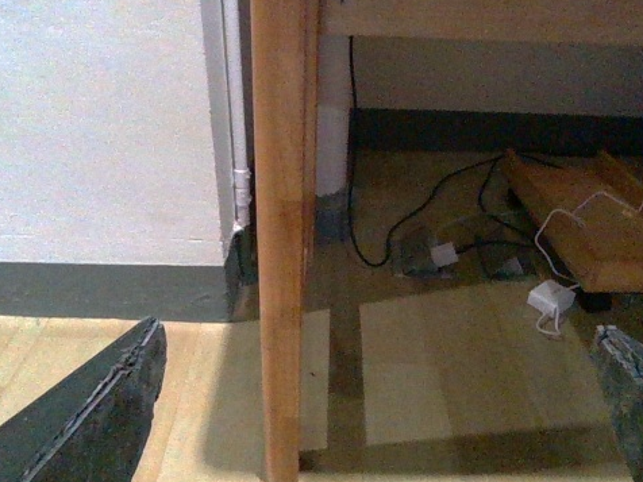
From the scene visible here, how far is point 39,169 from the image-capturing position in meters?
0.71

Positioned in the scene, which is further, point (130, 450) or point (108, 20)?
point (108, 20)

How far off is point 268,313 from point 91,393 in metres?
0.40

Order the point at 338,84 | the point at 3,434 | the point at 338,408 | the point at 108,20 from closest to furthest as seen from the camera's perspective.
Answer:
the point at 3,434, the point at 108,20, the point at 338,408, the point at 338,84

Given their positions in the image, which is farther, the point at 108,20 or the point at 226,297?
the point at 226,297

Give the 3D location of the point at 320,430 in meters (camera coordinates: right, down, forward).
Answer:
(0.000, 0.244, 0.702)

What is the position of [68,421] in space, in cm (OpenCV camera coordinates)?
(-3.4, 2.4, 7.3)

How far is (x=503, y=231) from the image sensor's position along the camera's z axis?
112.3 cm

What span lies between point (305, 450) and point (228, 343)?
219 millimetres

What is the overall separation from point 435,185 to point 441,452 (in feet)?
2.35

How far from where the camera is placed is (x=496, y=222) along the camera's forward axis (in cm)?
115.3

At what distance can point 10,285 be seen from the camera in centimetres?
83.2

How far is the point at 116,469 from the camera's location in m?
0.09

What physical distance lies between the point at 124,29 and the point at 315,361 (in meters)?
0.51

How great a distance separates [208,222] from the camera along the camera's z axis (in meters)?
0.76

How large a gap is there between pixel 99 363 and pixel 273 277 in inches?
14.53

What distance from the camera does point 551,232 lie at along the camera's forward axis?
1017 millimetres

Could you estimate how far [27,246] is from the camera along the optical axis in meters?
0.77

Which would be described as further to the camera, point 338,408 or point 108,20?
point 338,408

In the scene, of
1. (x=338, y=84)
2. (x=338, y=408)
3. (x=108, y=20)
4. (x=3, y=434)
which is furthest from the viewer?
(x=338, y=84)

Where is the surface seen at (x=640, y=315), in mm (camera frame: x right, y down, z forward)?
(551, 128, 916)

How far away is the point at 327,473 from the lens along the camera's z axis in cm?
65.2

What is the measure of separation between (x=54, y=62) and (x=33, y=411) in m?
0.66
